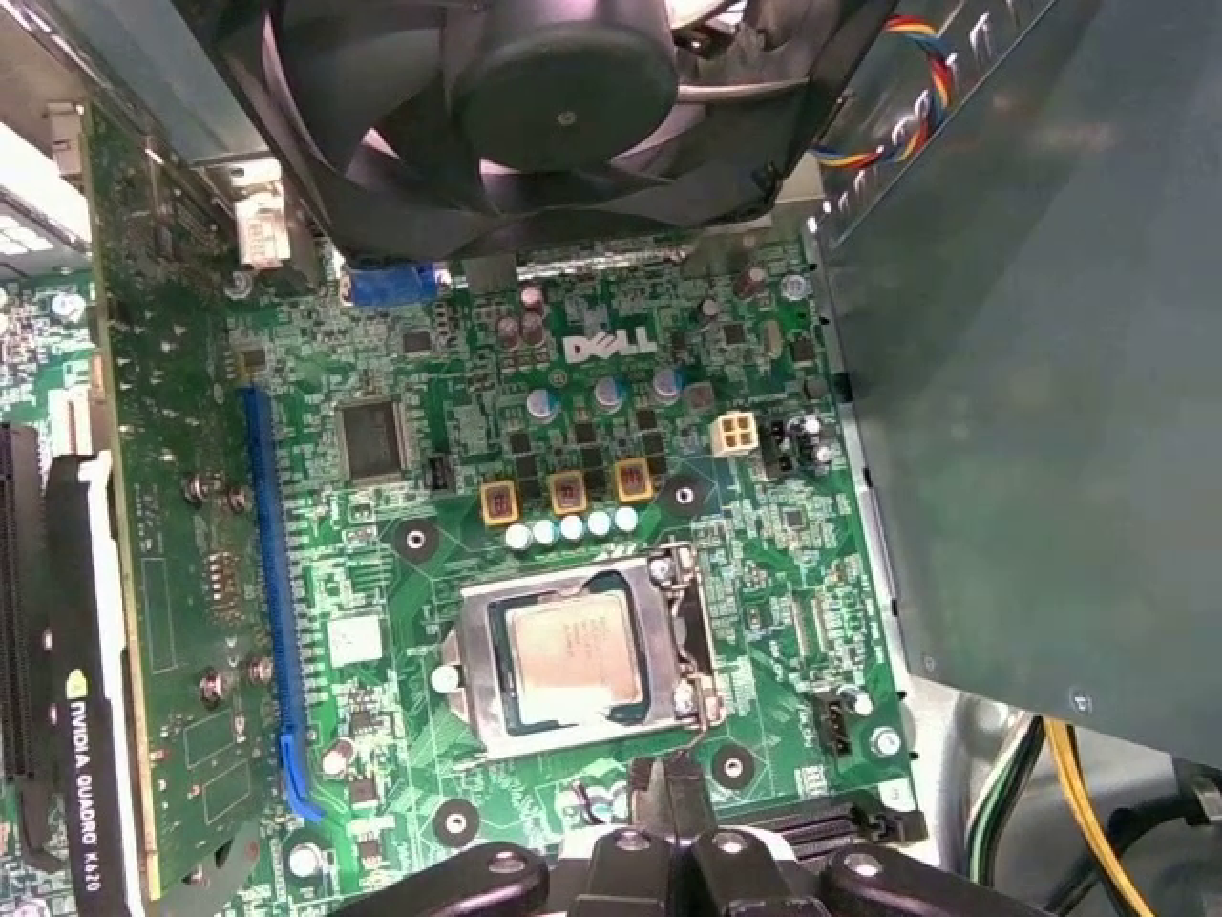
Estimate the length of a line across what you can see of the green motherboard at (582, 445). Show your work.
Real span ~ 18.0 cm
Edges: (116, 528), (834, 401)
Span in pixels = sqrt((834 - 116)**2 + (528 - 401)**2) = 729 px
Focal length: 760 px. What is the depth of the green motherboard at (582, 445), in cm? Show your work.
Depth = focal length * real span / span in pixels = 760 * 18.0 / 729 = 18.8 cm
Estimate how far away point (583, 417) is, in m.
0.215
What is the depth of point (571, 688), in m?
0.199
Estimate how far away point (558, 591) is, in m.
0.205
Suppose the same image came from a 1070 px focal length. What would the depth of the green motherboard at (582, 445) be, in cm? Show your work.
Depth = focal length * real span / span in pixels = 1070 * 18.0 / 729 = 26.4 cm
